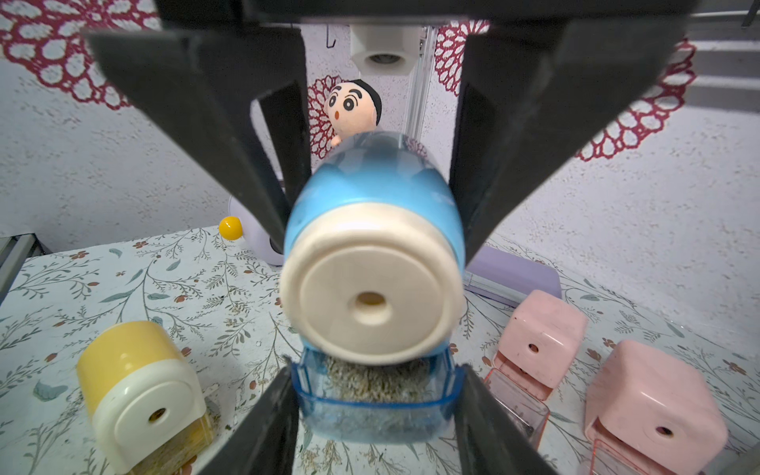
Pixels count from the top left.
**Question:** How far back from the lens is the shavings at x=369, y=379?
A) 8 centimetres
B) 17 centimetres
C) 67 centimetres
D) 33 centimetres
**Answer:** A)

